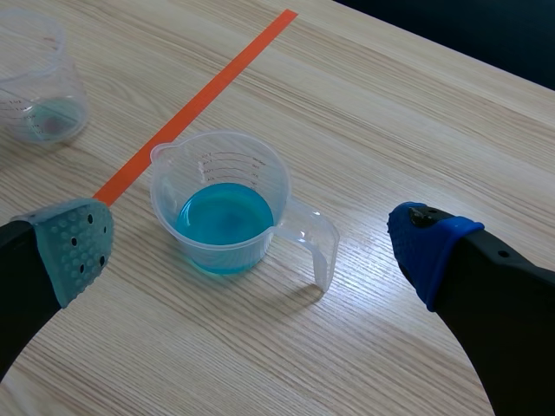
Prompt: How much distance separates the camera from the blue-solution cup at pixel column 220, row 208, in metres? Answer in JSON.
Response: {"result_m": 0.286}

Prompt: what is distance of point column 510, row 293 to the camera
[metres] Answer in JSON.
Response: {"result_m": 0.068}

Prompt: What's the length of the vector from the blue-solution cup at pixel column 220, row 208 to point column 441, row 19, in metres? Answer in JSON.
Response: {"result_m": 0.452}

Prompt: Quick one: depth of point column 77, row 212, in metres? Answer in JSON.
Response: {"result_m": 0.091}

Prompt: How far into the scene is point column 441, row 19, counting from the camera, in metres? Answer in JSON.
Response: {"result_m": 0.496}

